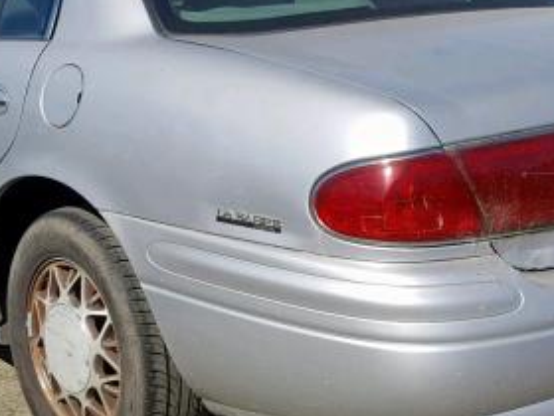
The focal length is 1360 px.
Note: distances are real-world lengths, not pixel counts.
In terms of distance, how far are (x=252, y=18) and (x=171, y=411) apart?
101 centimetres

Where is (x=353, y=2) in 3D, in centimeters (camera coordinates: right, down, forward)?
(21, -56, 366)

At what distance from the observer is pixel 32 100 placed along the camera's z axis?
3490mm

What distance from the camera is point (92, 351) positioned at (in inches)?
135

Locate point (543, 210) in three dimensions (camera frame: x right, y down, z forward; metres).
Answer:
(0.57, 0.01, 2.90)

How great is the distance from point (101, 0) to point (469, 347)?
138 centimetres

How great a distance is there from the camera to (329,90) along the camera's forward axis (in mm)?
2897

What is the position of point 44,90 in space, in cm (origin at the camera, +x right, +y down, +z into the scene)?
(-60, -30, 346)

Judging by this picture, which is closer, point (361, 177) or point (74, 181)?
point (361, 177)

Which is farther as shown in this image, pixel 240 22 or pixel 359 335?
pixel 240 22

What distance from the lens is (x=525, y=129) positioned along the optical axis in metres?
2.88

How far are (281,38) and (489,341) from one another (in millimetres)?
969

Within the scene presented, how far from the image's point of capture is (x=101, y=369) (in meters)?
3.44

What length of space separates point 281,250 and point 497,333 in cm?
48

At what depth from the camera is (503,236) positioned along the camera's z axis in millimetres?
2871

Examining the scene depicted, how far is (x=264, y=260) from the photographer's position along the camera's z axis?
114 inches

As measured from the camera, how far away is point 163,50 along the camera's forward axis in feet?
10.7

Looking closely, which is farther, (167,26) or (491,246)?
(167,26)

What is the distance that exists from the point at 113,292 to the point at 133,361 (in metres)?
0.17

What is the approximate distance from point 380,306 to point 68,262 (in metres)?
1.00

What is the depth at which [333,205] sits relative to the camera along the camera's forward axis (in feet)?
9.20
